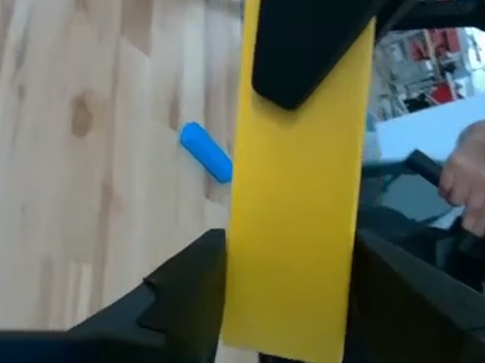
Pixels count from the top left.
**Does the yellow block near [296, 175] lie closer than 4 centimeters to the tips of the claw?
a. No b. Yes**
b. Yes

